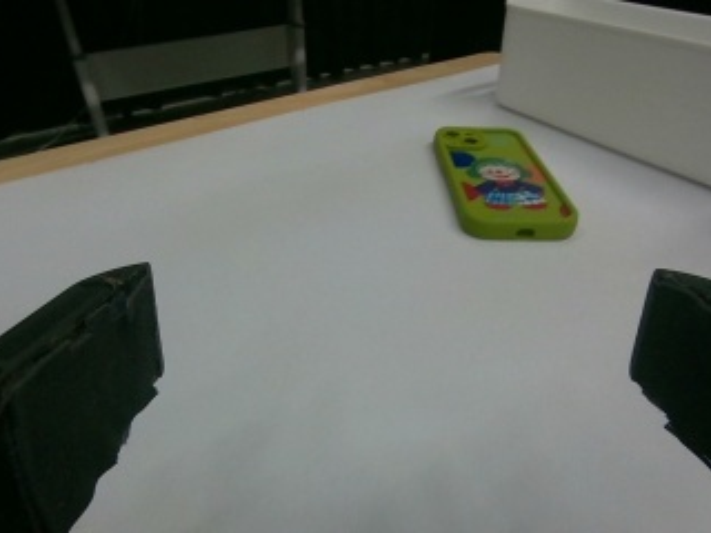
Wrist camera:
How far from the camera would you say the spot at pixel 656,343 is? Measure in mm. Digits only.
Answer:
72
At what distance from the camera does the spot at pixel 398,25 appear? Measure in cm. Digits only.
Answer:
251.7
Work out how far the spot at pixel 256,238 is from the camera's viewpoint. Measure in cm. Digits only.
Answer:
30.4
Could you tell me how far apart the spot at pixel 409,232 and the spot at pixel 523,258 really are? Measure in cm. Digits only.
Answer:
7.2
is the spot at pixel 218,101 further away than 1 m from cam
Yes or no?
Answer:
yes
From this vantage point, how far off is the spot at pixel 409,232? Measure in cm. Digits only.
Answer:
31.3
